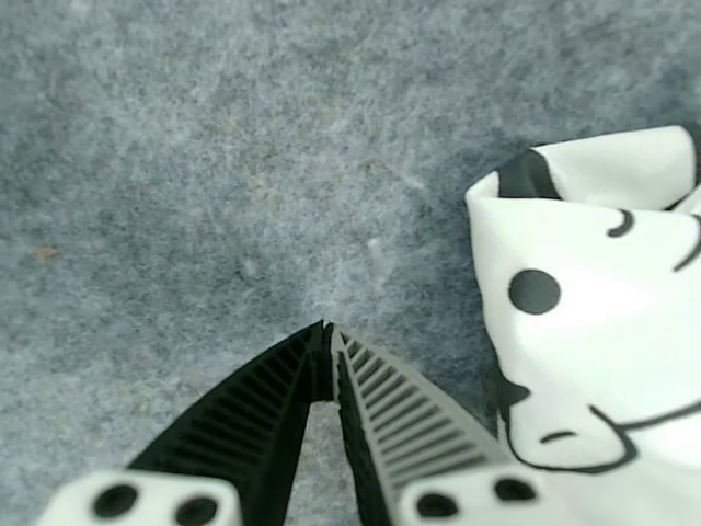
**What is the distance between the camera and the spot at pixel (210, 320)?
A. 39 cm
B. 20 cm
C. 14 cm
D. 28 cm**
C

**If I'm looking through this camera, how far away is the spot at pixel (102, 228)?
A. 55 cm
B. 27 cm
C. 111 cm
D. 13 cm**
D

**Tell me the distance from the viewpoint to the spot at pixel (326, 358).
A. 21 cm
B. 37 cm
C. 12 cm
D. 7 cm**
C

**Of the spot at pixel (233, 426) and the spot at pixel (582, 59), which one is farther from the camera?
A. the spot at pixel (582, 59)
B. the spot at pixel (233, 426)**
A

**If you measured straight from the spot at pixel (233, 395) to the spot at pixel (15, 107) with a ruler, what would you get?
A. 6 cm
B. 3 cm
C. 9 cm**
C

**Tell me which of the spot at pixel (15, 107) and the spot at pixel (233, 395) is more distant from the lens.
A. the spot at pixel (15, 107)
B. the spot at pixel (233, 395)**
A

